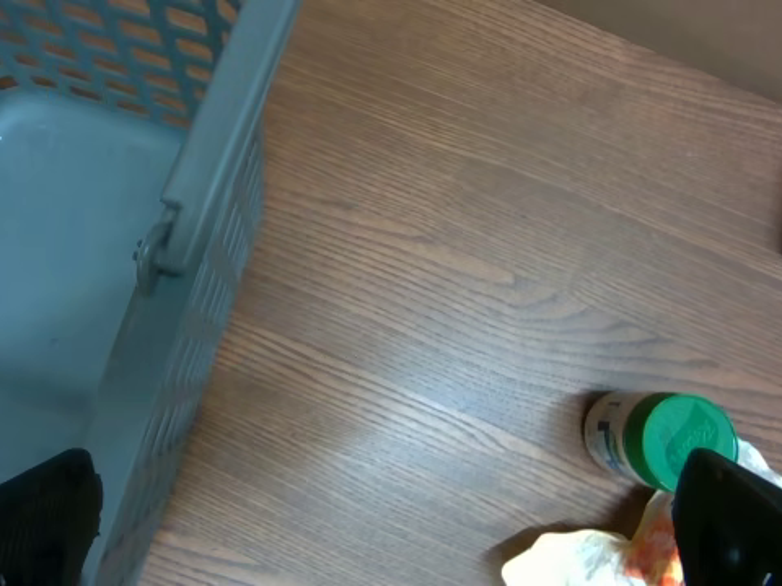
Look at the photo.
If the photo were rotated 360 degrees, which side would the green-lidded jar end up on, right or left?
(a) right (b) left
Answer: (a) right
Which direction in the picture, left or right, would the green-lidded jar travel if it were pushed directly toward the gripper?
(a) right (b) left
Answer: (b) left
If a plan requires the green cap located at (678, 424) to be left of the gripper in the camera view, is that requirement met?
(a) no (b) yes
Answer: (a) no
